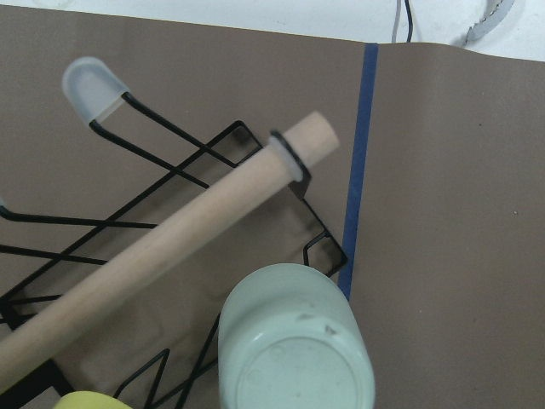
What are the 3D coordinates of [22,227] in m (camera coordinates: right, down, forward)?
(-0.195, 0.016, 0.308)

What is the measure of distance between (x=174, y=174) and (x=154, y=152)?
23 mm

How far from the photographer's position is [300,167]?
0.398 feet

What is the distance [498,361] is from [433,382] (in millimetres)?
51

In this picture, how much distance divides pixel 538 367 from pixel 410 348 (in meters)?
0.097

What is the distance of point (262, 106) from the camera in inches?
12.05

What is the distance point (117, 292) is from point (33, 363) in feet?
0.118

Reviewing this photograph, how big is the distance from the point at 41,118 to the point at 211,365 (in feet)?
0.762

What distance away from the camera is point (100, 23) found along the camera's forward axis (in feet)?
1.024

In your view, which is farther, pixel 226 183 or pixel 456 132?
pixel 456 132

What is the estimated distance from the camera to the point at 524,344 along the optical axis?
0.295 metres

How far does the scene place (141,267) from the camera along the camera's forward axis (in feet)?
0.395

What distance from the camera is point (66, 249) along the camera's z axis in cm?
30.5

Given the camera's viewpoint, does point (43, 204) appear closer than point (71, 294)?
No

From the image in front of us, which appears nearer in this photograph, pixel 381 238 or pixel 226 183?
pixel 226 183

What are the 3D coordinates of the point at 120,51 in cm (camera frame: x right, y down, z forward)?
(-12.0, -12.2, 31.1)

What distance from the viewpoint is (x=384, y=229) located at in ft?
0.984

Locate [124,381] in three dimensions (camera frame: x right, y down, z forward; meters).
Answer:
(-0.112, 0.132, 0.300)

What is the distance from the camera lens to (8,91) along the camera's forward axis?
12.29 inches

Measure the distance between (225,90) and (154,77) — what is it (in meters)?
0.057

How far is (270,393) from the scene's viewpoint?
14.2 cm
